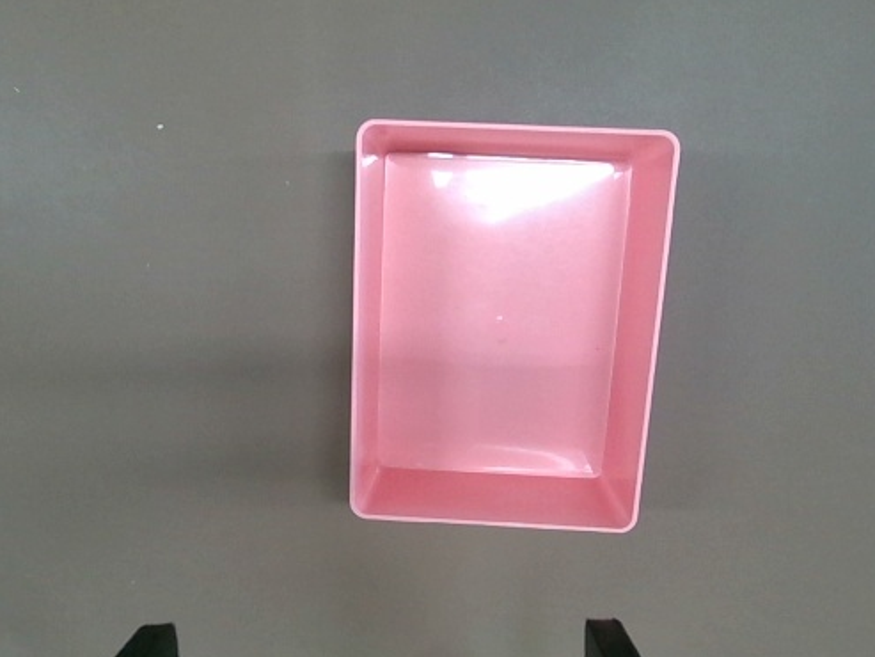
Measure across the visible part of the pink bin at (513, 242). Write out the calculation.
Actual size ≈ 32.3 cm
Edges: (503, 524), (518, 127)
Size in the image = √((518 - 503)² + (524 - 127)²) = 397 px
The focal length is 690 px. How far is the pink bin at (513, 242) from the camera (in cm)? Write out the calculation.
Distance = focal length · actual size / size in the image = 690 · 32.3 / 397 = 56.1 cm
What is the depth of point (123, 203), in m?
0.63
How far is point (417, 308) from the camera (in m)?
0.64
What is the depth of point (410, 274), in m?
0.63
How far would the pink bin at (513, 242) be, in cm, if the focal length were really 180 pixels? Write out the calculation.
Distance = focal length · actual size / size in the image = 180 · 32.3 / 397 = 14.6 cm
